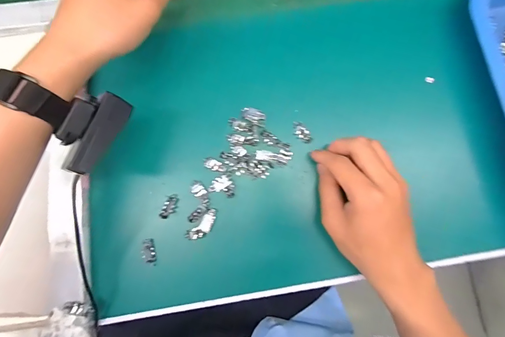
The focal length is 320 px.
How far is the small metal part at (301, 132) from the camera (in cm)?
35.6
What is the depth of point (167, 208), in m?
0.337
